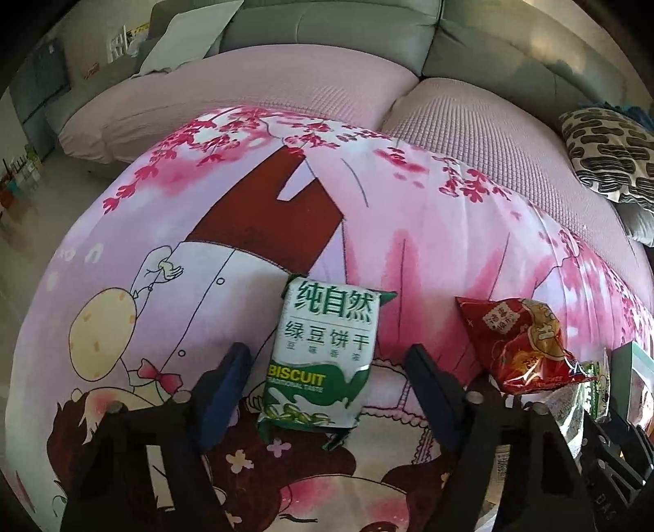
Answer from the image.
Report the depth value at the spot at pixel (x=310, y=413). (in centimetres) about 8.6 centimetres
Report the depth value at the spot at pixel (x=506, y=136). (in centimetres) about 26.4 centimetres
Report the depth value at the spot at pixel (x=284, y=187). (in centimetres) about 16.2 centimetres
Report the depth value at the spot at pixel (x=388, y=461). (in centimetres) about 9.8 centimetres
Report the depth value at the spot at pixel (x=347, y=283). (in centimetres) about 13.2 centimetres
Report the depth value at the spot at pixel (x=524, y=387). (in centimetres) about 7.7 centimetres
